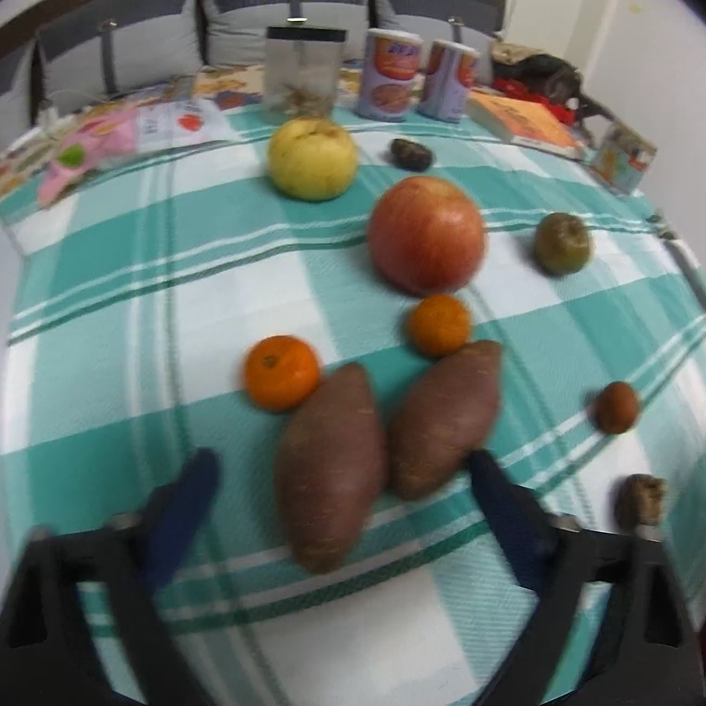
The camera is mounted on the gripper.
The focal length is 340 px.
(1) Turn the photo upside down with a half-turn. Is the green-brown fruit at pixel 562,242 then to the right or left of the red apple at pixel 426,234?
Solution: left
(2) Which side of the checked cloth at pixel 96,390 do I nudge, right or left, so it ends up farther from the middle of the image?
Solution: right
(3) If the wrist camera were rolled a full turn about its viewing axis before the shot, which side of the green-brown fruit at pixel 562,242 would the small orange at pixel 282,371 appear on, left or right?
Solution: left
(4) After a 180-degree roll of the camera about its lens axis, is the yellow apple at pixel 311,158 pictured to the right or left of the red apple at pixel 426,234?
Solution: right
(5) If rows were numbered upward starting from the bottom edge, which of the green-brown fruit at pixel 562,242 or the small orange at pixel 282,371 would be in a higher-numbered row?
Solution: the green-brown fruit
